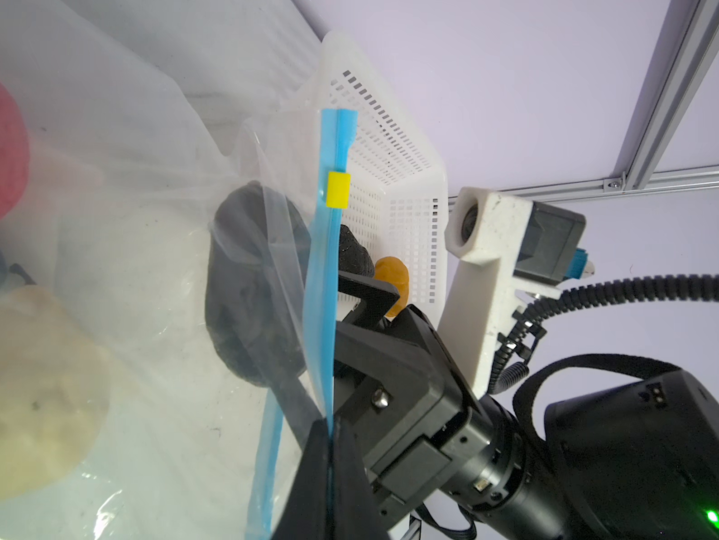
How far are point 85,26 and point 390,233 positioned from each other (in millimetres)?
440

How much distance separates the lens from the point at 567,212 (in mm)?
136

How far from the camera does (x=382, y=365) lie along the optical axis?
119mm

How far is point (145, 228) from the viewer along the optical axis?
212mm

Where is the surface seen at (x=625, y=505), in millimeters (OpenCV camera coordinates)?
(112, 94, 142)

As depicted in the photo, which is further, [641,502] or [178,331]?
[178,331]

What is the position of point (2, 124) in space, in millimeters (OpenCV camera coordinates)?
(-195, -75, 149)

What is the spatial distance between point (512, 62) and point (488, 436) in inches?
18.62

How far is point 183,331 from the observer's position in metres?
0.238

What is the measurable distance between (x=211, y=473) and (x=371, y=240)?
36.1 cm

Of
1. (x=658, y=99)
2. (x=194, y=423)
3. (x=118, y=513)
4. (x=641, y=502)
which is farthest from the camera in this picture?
(x=658, y=99)

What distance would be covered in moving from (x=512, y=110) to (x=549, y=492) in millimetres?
513

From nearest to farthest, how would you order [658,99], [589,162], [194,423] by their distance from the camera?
1. [194,423]
2. [658,99]
3. [589,162]

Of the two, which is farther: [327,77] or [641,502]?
[327,77]

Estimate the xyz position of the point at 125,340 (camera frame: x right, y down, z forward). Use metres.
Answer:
(-0.166, 0.046, 0.202)

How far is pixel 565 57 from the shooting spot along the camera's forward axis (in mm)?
419

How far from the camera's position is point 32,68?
0.519ft

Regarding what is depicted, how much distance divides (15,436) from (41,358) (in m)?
0.039

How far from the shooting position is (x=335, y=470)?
0.243 feet

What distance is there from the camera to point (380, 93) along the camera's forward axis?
1.042ft

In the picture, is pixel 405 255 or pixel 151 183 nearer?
pixel 151 183

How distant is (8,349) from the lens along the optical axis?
0.150 metres

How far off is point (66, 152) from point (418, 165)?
42.5 cm
